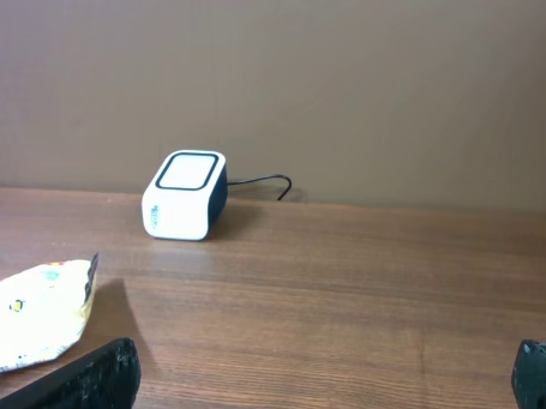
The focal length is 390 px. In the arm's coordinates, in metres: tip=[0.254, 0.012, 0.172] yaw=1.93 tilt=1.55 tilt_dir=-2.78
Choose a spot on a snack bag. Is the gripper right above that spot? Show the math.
Snack bag: pixel (16, 322)
Where the gripper would land: below the picture
Gap right in the picture ≈ -0.247 m
Gap up in the picture ≈ 0.171 m
Picture right, in the arm's axes = (cos(yaw), sin(yaw)) = (cos(1.93), sin(1.93)) = (-0.352, 0.936)
Picture up, in the arm's axes = (-sin(yaw), cos(yaw)) = (-0.936, -0.352)
Move = gap right × picture right + gap up × picture up = -0.247 × (-0.352, 0.936) + 0.171 × (-0.936, -0.352) = (-0.073, -0.291) m
New position = tip + move = (0.254, 0.012) + (-0.073, -0.291) = (0.181, -0.279) m
Distance to move = √((-0.073)² + (-0.291)²) = 0.300 m
Lined up (within 0.02 m)? 0.300 ≥ 0.02, so no
